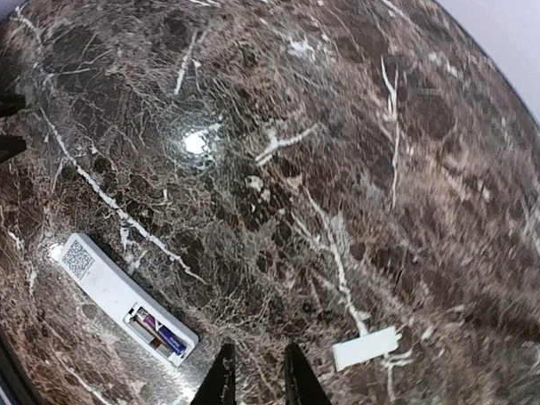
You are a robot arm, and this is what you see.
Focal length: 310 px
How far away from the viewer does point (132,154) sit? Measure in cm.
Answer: Approximately 27.2 centimeters.
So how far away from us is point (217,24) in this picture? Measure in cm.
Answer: Approximately 30.4 centimeters.
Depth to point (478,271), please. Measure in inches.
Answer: Approximately 10.6 inches.
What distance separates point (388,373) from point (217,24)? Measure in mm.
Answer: Approximately 409 millimeters.
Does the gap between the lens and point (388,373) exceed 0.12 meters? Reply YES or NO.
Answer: YES.
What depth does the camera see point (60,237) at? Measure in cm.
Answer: Approximately 25.3 centimeters.
